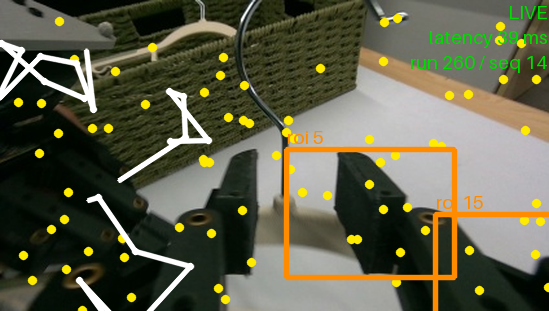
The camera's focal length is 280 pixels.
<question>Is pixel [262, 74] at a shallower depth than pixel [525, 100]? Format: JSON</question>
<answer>{"estimate": true}</answer>
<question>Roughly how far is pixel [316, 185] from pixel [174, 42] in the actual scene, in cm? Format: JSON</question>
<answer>{"estimate_cm": 31.5}</answer>
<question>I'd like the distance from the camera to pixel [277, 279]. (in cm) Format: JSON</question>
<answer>{"estimate_cm": 21.3}</answer>
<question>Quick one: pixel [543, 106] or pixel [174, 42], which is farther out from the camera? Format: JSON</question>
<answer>{"estimate": "pixel [543, 106]"}</answer>
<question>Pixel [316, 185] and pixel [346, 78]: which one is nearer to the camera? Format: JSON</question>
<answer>{"estimate": "pixel [316, 185]"}</answer>
